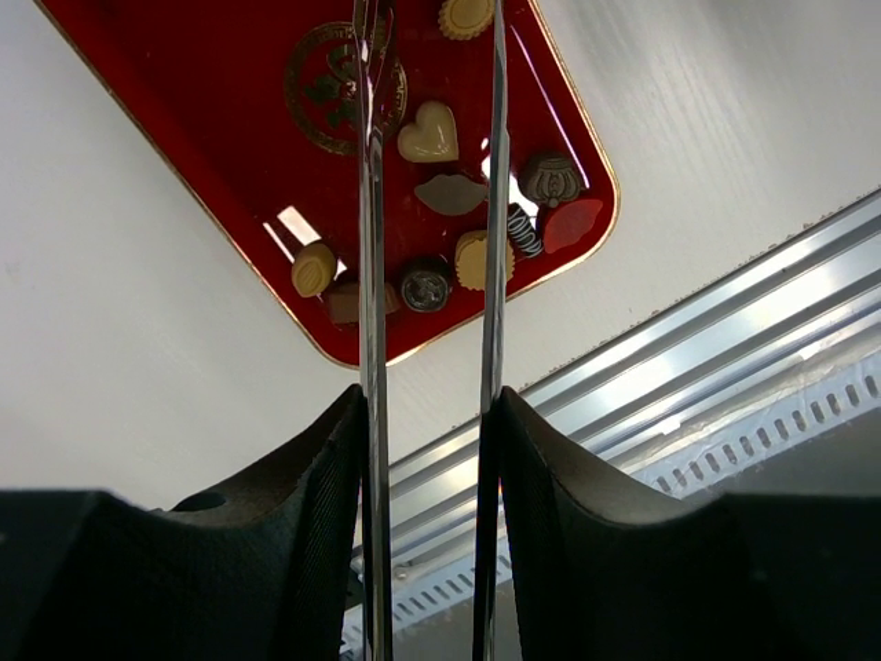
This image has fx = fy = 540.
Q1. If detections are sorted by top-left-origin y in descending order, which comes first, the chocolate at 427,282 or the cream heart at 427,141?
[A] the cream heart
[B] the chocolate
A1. B

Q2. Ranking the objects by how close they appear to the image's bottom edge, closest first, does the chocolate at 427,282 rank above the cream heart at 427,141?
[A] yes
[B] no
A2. A

